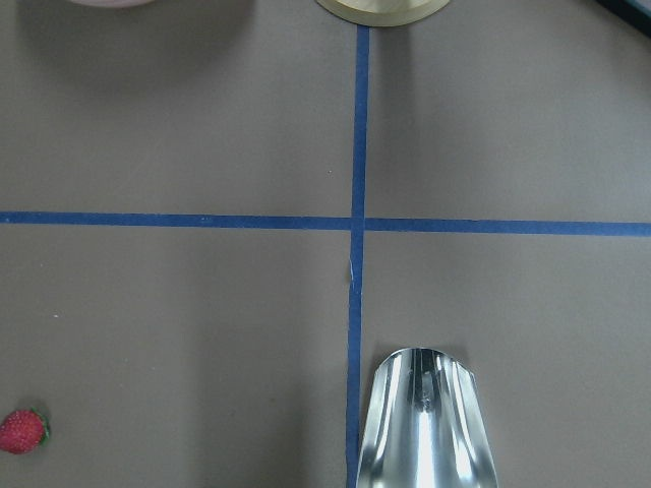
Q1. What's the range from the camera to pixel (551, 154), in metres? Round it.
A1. Roughly 0.36 metres from the viewpoint.

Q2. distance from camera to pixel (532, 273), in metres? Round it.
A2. I'd estimate 0.35 metres.

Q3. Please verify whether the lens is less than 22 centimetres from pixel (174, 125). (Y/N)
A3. N

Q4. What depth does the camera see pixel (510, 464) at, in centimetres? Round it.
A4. I'd estimate 35 centimetres.

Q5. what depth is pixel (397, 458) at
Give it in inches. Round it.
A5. 13 inches, roughly.

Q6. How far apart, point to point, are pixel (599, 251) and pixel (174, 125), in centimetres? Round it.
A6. approx 34 centimetres

